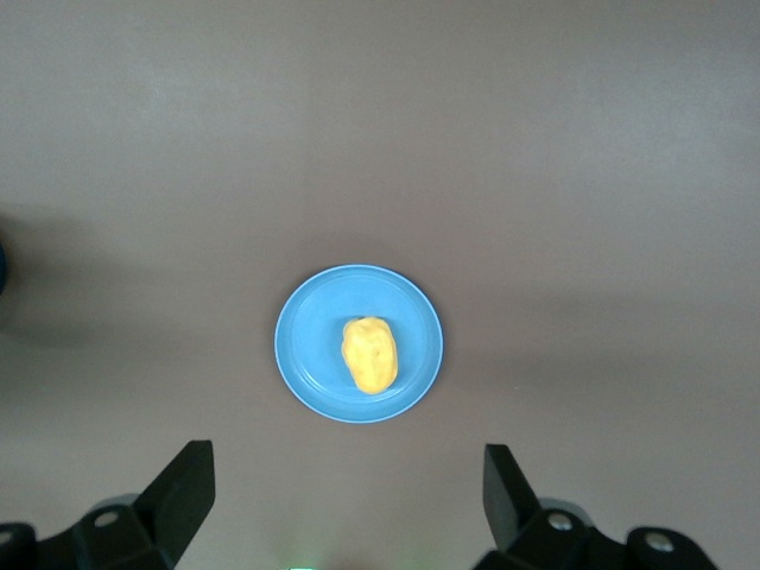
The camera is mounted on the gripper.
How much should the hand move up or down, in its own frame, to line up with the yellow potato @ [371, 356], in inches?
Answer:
Shift 2.3 inches down.
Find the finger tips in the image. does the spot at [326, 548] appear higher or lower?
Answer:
The spot at [326, 548] is lower in the image.
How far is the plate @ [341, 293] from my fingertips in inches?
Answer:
15.1 inches away.
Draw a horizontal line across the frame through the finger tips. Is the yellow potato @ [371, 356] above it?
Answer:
Yes.
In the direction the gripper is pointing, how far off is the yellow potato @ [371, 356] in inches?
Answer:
13.4 inches in the pointing direction.
